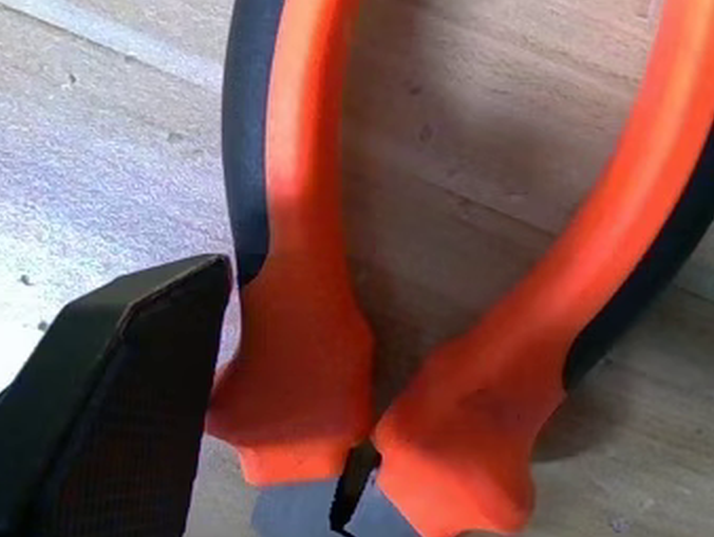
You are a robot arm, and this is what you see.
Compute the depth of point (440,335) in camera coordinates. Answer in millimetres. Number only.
111

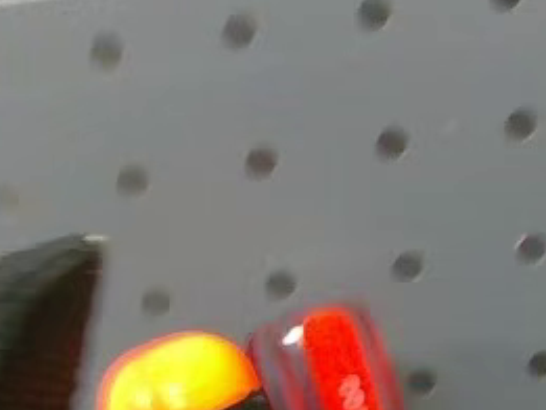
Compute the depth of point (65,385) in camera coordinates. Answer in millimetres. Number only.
89

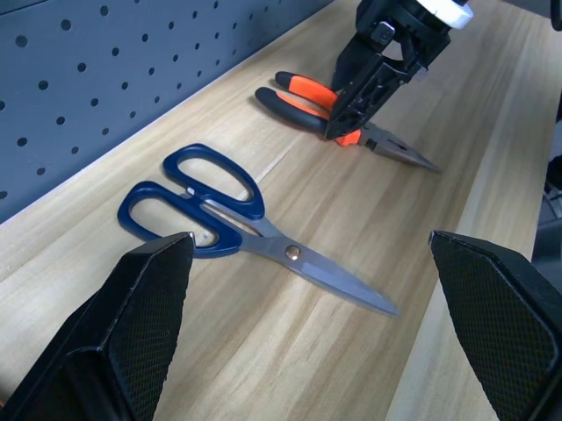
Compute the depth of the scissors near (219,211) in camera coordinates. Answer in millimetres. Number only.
220

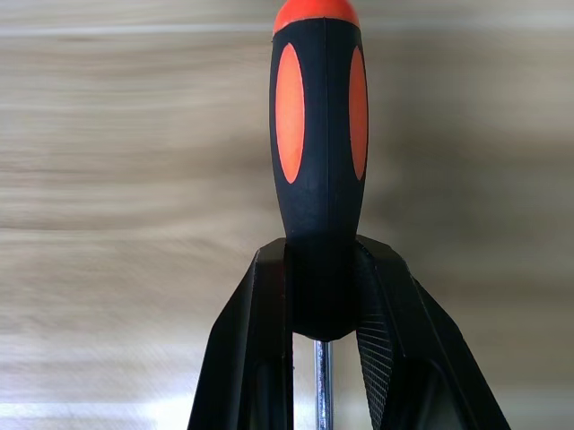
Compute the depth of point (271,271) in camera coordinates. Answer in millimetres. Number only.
74

